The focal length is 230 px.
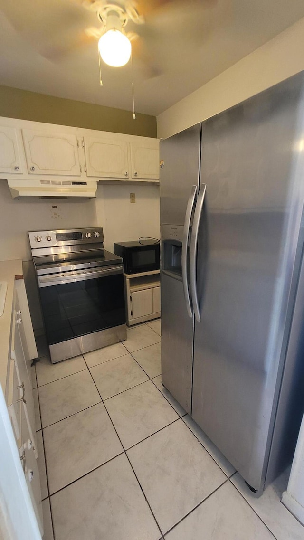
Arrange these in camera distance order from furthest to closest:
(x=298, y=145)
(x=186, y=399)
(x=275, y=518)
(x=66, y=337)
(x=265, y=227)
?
(x=66, y=337), (x=186, y=399), (x=275, y=518), (x=265, y=227), (x=298, y=145)

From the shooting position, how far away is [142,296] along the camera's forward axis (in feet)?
8.64

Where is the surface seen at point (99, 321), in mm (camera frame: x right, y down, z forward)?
(-510, 494, 2189)

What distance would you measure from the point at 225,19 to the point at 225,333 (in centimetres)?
178

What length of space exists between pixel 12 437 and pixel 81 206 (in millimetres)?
2268

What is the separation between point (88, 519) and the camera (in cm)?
105

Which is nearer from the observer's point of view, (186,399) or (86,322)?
(186,399)

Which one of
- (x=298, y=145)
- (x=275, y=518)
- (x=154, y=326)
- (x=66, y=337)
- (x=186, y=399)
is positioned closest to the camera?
(x=298, y=145)

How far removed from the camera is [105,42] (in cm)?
119

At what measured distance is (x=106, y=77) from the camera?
6.12 feet

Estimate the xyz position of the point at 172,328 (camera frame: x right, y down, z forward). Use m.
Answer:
(0.13, 0.39, 1.50)

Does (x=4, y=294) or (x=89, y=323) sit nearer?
(x=4, y=294)

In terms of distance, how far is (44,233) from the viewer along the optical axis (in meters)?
2.16

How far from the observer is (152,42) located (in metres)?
1.49

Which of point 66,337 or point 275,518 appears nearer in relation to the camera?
point 275,518

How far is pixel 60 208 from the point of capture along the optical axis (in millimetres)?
2404

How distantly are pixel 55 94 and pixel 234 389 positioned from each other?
9.16 ft

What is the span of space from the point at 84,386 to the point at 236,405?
1.23 meters

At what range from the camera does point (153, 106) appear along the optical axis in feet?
8.18

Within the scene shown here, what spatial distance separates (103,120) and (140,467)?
117 inches

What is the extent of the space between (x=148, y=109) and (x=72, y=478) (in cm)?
325

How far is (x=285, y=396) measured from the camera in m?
0.95

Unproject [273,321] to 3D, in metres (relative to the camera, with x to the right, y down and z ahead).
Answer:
(0.45, 0.19, 0.85)
